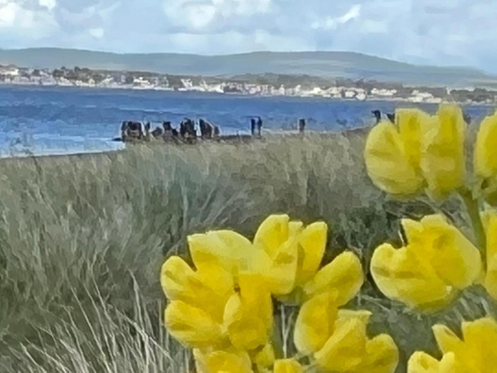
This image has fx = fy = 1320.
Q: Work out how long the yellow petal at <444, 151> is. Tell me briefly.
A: Looks like 5 cm.
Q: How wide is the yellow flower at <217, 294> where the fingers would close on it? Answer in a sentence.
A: That'd be about 6 cm.
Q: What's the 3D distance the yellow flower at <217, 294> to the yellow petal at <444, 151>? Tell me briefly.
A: Around 13 cm, point to point.
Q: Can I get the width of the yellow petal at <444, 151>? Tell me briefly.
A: Around 2 cm, I'd say.
